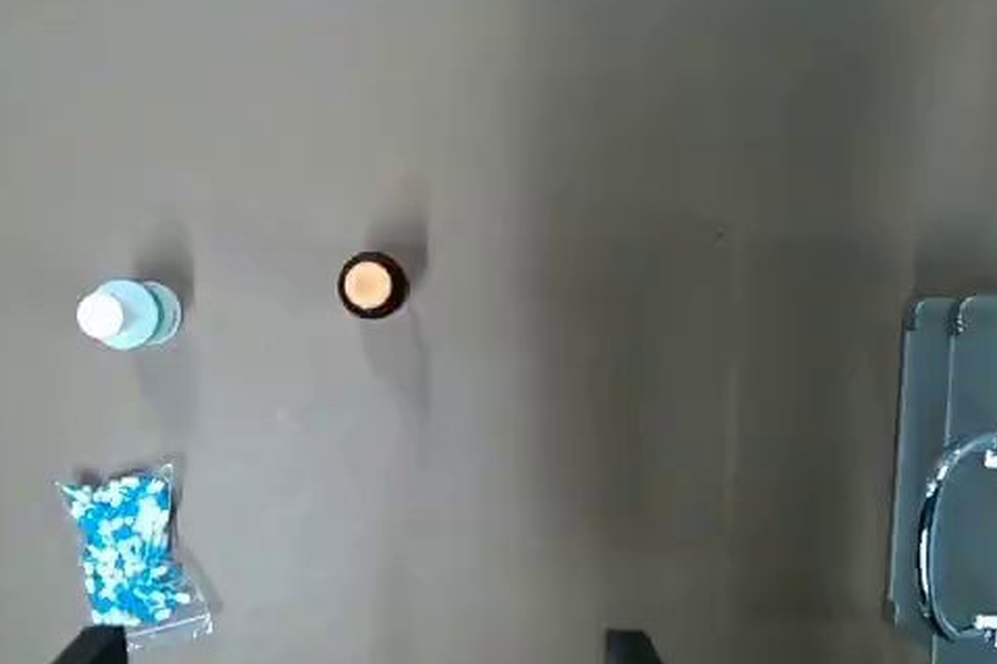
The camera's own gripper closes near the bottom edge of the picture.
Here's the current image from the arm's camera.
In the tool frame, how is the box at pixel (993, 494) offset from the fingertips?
Right by 12.5 inches, down by 1.8 inches, forward by 11.0 inches.
